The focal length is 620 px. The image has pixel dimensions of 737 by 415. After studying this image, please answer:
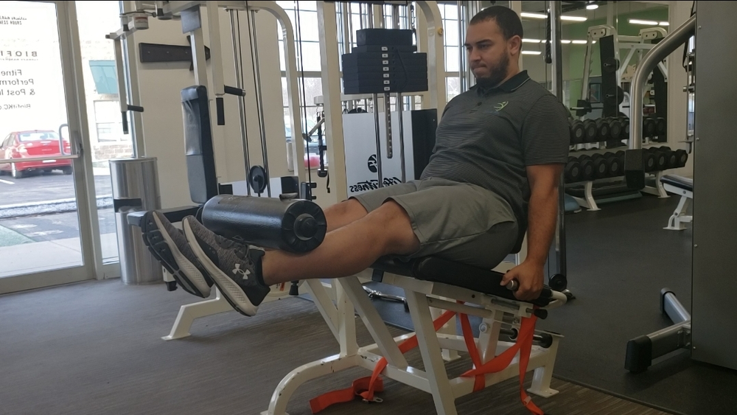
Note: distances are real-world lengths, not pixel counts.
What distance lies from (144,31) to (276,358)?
274 cm

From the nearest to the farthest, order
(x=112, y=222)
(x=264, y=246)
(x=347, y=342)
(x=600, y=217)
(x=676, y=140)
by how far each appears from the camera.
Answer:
1. (x=264, y=246)
2. (x=347, y=342)
3. (x=112, y=222)
4. (x=600, y=217)
5. (x=676, y=140)

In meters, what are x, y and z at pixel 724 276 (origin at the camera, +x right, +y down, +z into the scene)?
(1.21, 0.23, 2.12)

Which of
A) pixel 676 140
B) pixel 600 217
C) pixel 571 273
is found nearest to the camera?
pixel 571 273

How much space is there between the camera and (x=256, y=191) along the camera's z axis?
3.10 m

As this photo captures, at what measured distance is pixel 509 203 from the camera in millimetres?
1796

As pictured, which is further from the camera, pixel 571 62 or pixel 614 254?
pixel 571 62

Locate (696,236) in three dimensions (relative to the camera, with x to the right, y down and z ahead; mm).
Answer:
(1151, 101, 2178)

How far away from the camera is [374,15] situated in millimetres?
4070

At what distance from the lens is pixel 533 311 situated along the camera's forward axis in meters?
1.78

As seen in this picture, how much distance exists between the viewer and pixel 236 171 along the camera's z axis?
468 cm

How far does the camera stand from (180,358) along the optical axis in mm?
2555

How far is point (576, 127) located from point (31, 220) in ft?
14.5

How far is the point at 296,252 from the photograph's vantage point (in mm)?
1488

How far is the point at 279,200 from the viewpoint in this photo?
1548 millimetres

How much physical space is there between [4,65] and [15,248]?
115 centimetres

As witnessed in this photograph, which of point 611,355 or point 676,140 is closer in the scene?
point 611,355

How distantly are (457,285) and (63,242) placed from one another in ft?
11.1

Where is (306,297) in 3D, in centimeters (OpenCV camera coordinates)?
(-34, 49, 341)

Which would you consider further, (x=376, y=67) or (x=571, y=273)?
(x=571, y=273)

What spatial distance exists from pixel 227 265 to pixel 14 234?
3.11 meters

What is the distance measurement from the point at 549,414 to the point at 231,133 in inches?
133

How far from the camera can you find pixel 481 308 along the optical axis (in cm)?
181
